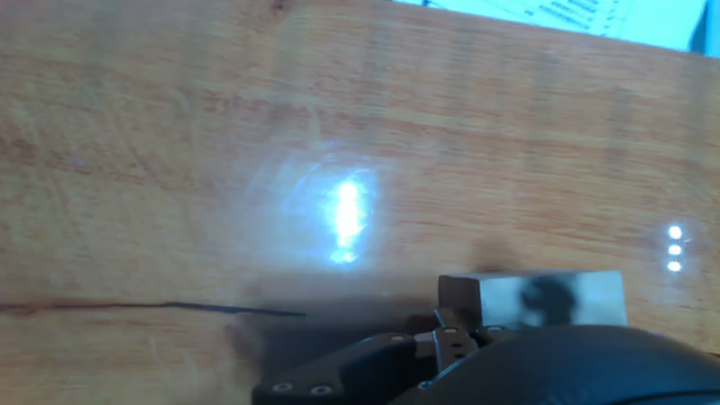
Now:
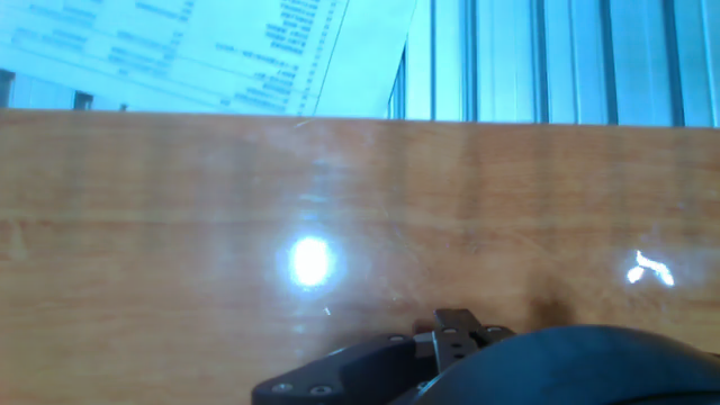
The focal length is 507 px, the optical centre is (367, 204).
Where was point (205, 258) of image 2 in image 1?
[501, 173]
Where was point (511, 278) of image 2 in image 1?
out of view
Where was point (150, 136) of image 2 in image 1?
[452, 38]
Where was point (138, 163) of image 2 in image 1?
[439, 65]
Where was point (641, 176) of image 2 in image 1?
out of view
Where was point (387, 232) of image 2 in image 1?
[684, 171]
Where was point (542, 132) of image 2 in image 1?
out of view
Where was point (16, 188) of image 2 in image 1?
[315, 73]
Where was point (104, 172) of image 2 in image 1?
[404, 70]
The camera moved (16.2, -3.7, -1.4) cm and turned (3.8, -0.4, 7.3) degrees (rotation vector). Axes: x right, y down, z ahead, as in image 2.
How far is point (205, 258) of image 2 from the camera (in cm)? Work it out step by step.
In image 1: (501, 173)
Lens distortion: small
Without the rotation = (501, 173) rotated by (-3.8, 0.4, -7.3) degrees = (501, 190)
Disparity in x = 501 - 205 = 296 px
Pixels from centre = 501 - 367 = 134 px
Depth = (focal length × move right - pixels from centre × move ahead) / disparity = (507 × 16.2 - 134 × (-1.4)) / 296 = (8213.4 - (-187.6)) / 296 = 8401 / 296 = 28.4 cm
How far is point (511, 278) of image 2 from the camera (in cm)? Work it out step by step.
In image 1: out of view, so can't triangulate
Depth by eye ≈ 29.6 cm
